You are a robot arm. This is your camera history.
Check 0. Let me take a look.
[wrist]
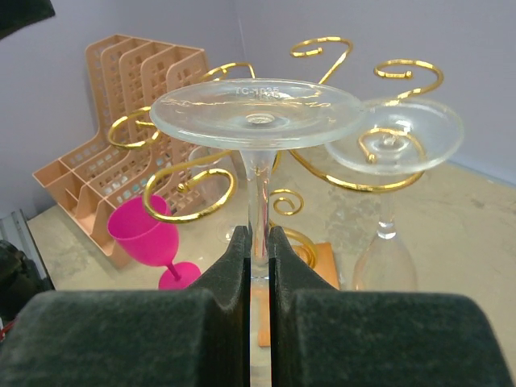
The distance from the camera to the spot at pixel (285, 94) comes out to 121 millimeters.
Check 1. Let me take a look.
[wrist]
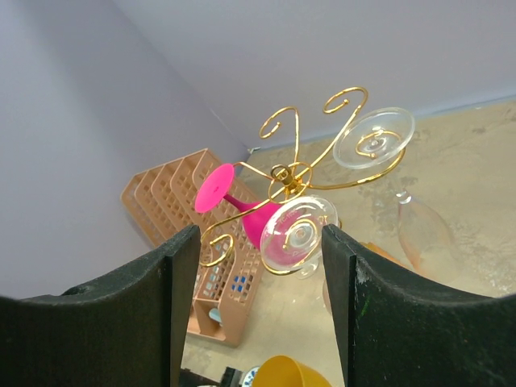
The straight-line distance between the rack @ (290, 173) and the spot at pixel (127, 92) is 730 millimeters.
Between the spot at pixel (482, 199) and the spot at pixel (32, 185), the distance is 918 millimeters.
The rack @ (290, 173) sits 329 millimeters from the camera.
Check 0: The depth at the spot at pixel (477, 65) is 529 millimeters.
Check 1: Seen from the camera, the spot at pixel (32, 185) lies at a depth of 716 millimeters.
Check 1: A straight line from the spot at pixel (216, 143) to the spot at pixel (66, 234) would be 534 millimeters long.
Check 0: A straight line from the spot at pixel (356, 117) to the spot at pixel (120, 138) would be 754 millimeters long.
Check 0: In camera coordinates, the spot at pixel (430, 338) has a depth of 32 millimeters.
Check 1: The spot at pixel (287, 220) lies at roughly 261 millimeters from the camera.
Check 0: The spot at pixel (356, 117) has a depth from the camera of 101 millimeters.
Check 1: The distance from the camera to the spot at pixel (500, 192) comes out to 518 millimeters.
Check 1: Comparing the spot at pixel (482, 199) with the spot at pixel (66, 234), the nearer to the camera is the spot at pixel (482, 199).
